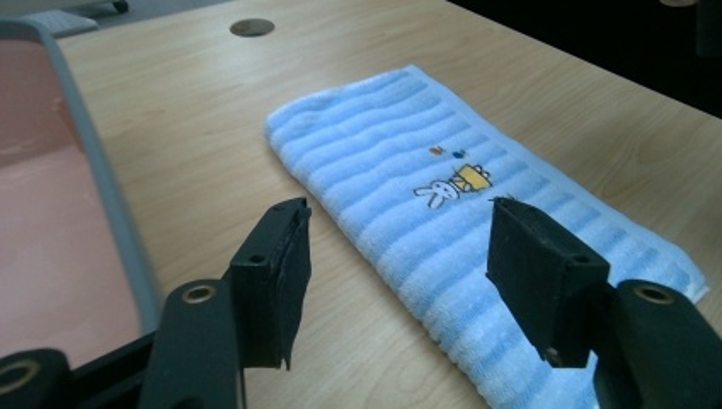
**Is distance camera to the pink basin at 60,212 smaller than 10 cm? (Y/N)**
N

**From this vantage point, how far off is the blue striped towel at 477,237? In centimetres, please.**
21

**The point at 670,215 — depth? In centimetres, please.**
25

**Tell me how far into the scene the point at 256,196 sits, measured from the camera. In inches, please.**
10

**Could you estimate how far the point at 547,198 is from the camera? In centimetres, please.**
24

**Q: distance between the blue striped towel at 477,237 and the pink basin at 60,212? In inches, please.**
10

